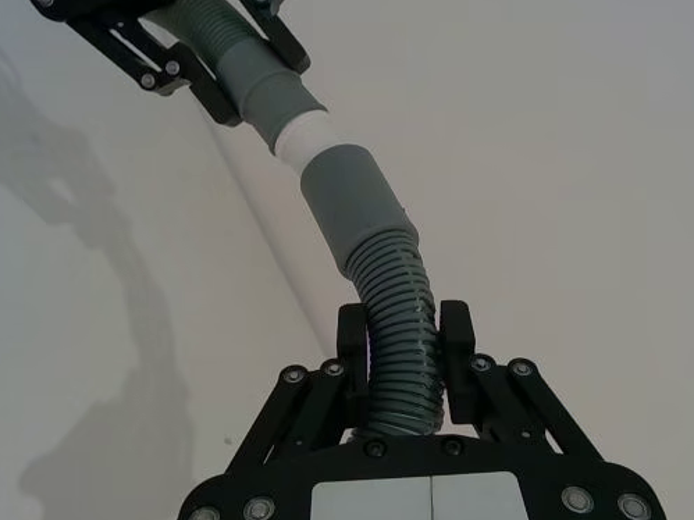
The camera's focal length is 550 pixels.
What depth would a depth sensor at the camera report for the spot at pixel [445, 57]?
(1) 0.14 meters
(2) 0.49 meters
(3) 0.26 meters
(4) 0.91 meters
2
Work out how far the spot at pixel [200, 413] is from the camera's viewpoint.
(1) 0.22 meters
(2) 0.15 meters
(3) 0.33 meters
3
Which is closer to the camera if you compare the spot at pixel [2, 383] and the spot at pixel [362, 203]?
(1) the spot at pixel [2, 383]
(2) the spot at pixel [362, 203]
2
